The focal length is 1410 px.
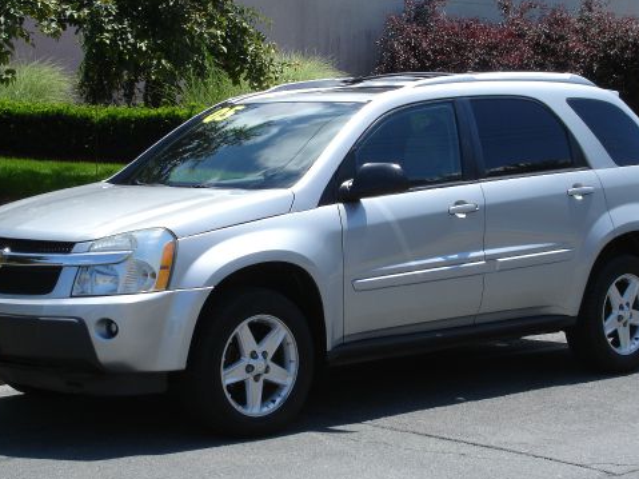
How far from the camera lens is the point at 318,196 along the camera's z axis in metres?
7.46

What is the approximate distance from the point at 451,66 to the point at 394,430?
23.7m

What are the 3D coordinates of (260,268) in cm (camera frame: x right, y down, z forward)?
(-30, 15, 724)

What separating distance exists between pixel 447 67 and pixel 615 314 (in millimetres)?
22103

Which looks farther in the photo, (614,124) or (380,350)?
(614,124)

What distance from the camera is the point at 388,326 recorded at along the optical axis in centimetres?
773

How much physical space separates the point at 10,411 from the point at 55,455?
111cm

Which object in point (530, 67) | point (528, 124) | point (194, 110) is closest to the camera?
point (528, 124)

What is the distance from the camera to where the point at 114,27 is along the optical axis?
1464cm

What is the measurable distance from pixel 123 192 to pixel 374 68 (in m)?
24.3

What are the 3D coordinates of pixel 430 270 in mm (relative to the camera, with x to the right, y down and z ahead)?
(614, 170, 7816)

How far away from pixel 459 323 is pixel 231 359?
5.13 ft

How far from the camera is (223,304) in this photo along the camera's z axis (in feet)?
23.1

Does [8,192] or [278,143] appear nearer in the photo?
[278,143]

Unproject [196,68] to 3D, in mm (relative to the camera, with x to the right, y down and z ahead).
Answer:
(-1397, -1944, 16039)

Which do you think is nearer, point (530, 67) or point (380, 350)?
point (380, 350)

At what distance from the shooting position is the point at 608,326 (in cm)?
896

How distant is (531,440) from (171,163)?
8.89 feet

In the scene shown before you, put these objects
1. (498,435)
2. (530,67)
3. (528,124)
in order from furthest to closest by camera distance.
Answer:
(530,67)
(528,124)
(498,435)

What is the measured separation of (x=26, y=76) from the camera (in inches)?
923

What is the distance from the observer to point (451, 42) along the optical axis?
3044 centimetres

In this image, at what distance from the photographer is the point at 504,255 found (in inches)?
323

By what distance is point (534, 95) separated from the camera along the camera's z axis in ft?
28.8
